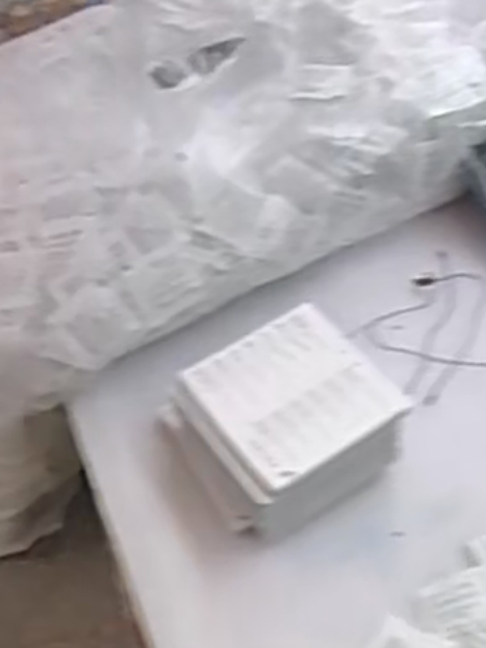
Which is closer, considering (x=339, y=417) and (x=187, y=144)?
(x=339, y=417)

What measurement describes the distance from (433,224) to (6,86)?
315 mm

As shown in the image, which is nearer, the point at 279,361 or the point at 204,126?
the point at 279,361

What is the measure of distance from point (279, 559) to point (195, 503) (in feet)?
0.20

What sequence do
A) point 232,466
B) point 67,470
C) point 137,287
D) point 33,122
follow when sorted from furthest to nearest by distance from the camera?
point 67,470 → point 33,122 → point 137,287 → point 232,466

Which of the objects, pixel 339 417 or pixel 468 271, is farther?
pixel 468 271

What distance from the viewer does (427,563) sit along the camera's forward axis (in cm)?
54.7

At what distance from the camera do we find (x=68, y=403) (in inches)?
25.46

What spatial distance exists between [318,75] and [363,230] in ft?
0.38

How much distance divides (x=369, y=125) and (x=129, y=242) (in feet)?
0.59

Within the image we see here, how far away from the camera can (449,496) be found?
0.58 metres

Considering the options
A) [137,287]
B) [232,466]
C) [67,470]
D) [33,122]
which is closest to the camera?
[232,466]

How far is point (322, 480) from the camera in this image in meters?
0.55

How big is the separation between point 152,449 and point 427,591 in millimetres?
186

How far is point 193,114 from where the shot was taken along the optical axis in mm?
675

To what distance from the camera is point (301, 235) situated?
0.66m

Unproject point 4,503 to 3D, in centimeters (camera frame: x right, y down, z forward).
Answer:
(-32.1, 24.3, 142.6)

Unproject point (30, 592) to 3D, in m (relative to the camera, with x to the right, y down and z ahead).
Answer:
(-0.293, 0.372, 1.457)

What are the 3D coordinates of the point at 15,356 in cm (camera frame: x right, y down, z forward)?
(-13.9, 1.9, 64.4)

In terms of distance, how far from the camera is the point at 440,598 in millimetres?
529

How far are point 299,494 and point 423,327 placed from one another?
166mm

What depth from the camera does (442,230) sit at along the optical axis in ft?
2.34

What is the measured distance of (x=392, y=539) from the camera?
56.3 centimetres
